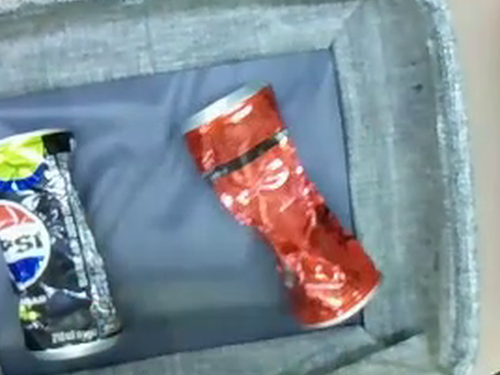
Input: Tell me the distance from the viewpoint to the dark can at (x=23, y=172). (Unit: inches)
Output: The camera is separated from the dark can at (x=23, y=172) by 12.0 inches.
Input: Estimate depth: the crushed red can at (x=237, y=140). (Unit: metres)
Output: From the viewpoint of this photo, the crushed red can at (x=237, y=140) is 0.321 metres away.
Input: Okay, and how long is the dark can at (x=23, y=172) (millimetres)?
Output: The physical length of the dark can at (x=23, y=172) comes to roughly 110 millimetres.
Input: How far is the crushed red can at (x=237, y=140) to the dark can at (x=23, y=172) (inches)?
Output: The Euclidean distance from the crushed red can at (x=237, y=140) to the dark can at (x=23, y=172) measures 4.0 inches.
